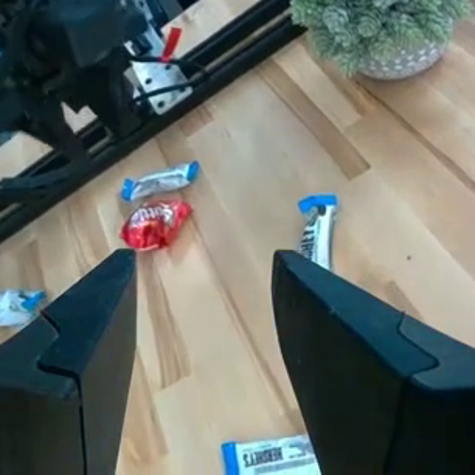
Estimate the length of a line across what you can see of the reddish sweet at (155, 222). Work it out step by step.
Actual span ~ 5.1 cm
Edge pixels: (139, 206), (173, 240)
Apparent span = sqrt((173 - 139)**2 + (240 - 206)**2) = 48 px
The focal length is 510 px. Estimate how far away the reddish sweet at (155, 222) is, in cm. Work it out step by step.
Depth = focal length * actual span / apparent span = 510 * 5.1 / 48 = 54.2 cm
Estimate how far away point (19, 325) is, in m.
0.553
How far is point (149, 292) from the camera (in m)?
0.491
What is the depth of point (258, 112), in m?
0.544
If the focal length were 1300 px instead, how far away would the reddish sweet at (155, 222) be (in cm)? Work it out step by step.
Depth = focal length * actual span / apparent span = 1300 * 5.1 / 48 = 138.1 cm
